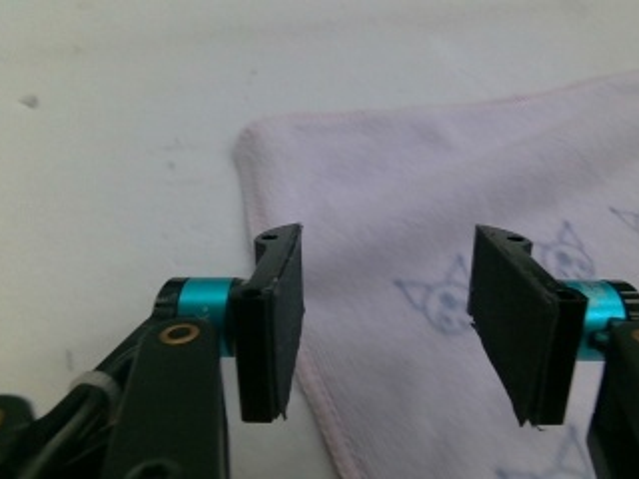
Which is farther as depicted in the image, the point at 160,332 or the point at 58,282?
the point at 58,282

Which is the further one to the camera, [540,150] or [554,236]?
[540,150]

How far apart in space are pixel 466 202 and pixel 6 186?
0.158 metres

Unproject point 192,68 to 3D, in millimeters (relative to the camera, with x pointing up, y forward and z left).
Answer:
(72, 186, 53)

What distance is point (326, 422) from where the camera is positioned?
116 millimetres

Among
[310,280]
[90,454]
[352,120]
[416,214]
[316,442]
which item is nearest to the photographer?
[90,454]

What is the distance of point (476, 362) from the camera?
13.1 centimetres

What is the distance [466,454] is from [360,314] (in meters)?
0.049

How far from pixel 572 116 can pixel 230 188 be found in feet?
0.569

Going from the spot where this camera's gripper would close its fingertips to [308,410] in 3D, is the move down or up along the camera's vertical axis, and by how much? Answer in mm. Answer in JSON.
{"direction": "down", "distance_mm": 39}

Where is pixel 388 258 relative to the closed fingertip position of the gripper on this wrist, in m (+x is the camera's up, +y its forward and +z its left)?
(0.001, 0.035, -0.007)

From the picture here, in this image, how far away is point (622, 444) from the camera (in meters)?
0.063

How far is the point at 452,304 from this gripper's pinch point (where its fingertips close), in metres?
0.042

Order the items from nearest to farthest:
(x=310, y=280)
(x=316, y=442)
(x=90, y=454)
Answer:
(x=90, y=454) → (x=316, y=442) → (x=310, y=280)

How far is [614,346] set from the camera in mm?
65

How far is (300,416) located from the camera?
11.6 cm

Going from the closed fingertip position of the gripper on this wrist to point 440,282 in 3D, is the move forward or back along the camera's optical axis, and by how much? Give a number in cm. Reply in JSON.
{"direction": "forward", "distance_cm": 3.2}

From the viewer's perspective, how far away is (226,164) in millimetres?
160

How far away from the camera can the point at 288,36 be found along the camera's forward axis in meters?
0.209

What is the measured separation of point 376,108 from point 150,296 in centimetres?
12.2

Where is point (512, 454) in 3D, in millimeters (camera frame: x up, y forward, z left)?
(-60, 117, -54)

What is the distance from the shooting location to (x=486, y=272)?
95 mm

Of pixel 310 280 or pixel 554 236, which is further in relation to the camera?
pixel 554 236

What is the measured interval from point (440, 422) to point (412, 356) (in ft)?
0.065

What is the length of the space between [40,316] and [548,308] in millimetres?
125

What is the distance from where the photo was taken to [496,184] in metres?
0.175

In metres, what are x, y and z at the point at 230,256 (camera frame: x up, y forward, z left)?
(-0.005, 0.140, 0.028)
